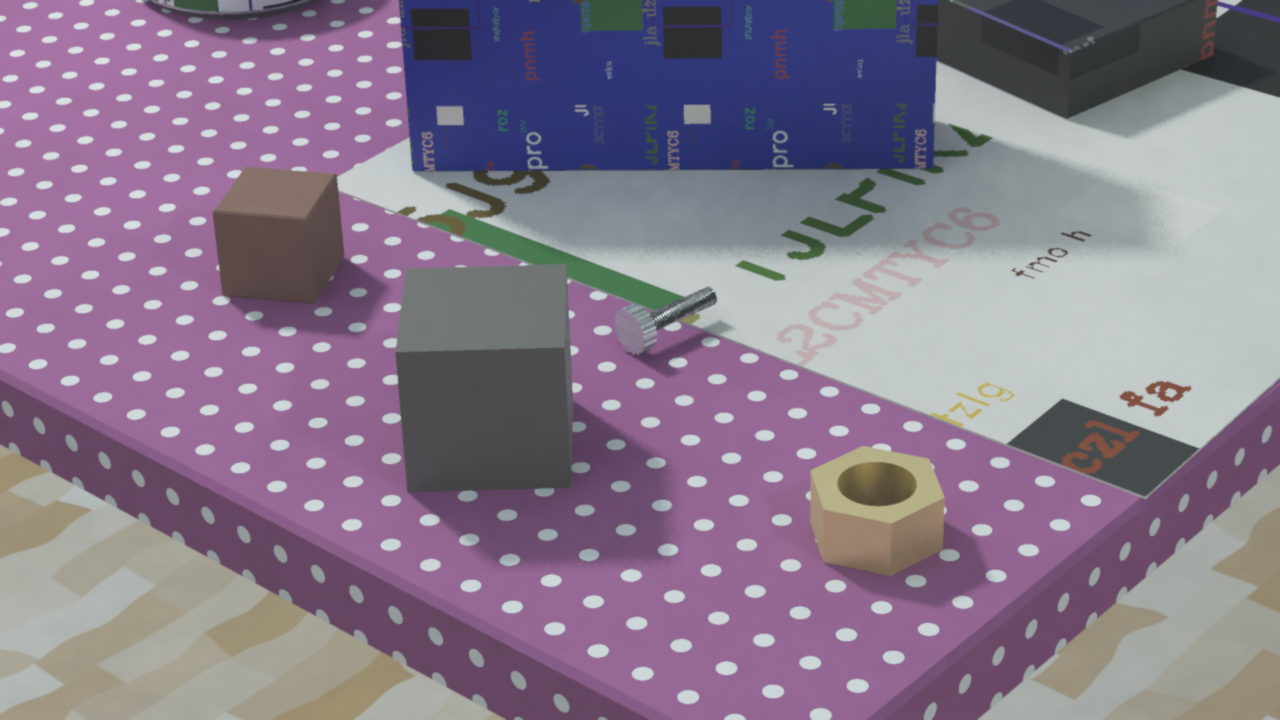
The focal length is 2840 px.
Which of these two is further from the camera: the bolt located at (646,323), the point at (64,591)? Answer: the point at (64,591)
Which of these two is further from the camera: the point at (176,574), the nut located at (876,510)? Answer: the point at (176,574)
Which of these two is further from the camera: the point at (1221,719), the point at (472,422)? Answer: the point at (1221,719)
